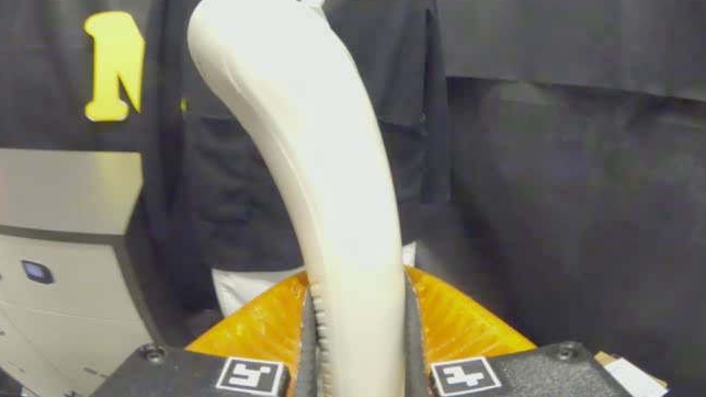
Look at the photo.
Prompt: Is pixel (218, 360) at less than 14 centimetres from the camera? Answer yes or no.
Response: Yes.

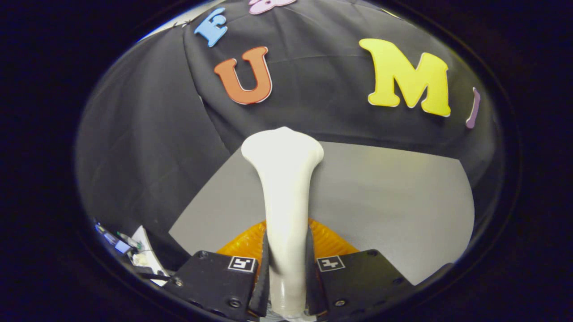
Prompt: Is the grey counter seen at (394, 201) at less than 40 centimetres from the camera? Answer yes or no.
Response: Yes.

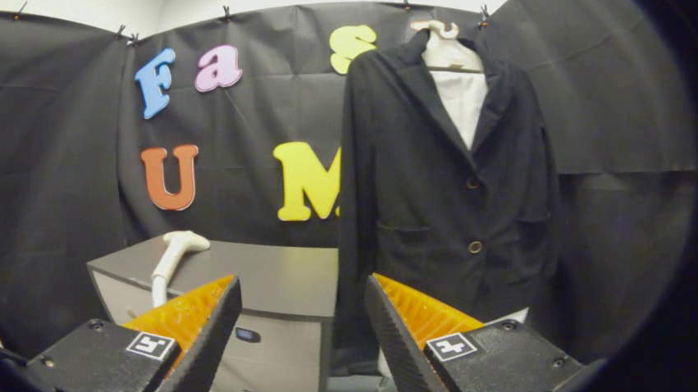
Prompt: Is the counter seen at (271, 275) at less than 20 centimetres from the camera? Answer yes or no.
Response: No.

